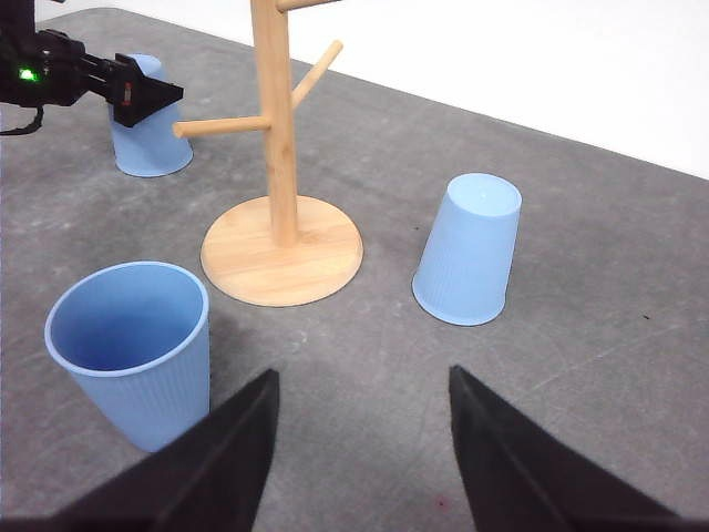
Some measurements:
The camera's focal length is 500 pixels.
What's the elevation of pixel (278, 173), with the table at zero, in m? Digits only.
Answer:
0.100
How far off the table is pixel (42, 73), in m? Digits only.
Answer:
0.135
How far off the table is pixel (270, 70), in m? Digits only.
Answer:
0.178
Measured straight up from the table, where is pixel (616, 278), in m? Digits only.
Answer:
0.000
